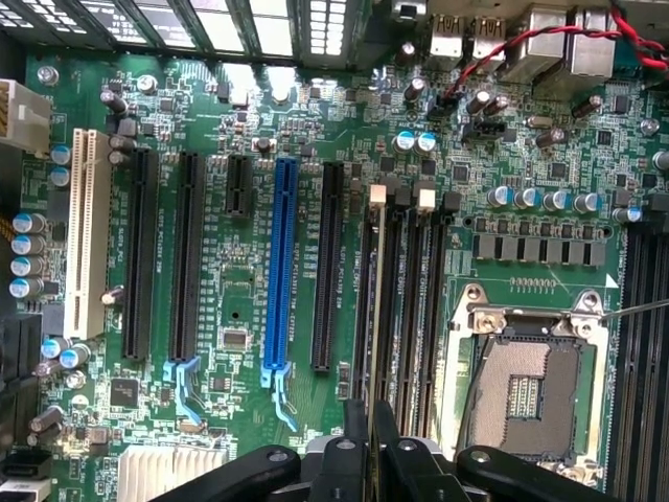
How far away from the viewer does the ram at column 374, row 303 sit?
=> Around 18.5 centimetres.
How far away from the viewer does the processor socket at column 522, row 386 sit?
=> Around 19.0 centimetres.
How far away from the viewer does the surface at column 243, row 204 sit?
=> Around 17.7 centimetres.
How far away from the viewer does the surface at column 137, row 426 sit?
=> Around 18.5 centimetres.
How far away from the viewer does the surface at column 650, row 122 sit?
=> Around 19.0 centimetres.
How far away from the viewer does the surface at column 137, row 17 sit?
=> Around 15.2 centimetres.
